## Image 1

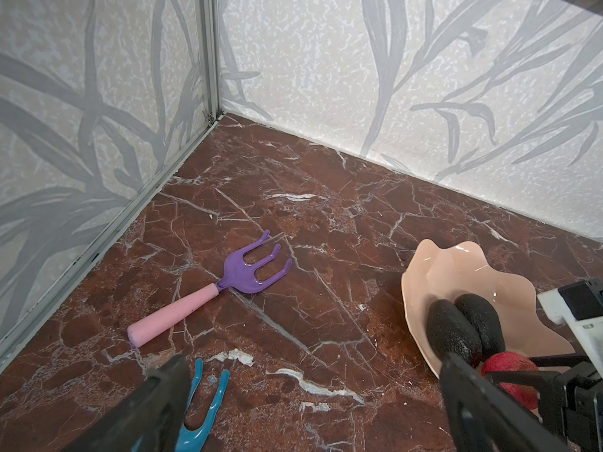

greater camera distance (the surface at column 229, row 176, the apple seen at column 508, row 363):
surface at column 229, row 176
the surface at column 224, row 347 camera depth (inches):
12.6
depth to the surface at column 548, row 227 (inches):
23.6
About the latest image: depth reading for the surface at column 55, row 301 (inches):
14.1
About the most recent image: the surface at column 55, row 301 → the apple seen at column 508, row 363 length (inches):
23.1
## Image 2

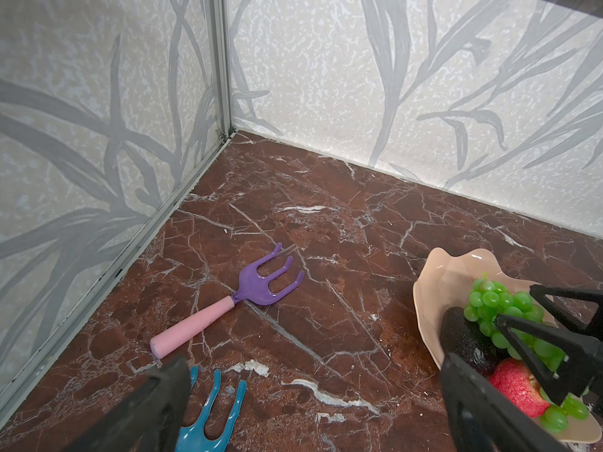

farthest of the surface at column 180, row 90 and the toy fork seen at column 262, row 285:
surface at column 180, row 90
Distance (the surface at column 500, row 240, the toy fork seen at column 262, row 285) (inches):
20.3
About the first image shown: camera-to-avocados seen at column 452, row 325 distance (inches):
12.9
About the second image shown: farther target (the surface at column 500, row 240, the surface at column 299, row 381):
surface at column 500, row 240
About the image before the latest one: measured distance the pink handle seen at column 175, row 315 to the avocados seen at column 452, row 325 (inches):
13.9
